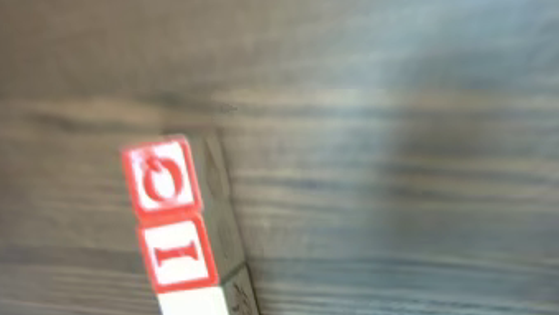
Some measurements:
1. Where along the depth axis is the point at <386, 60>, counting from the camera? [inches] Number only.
8.4
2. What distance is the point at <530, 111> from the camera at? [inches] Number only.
7.8
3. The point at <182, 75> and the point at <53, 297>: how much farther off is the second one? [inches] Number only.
1.4
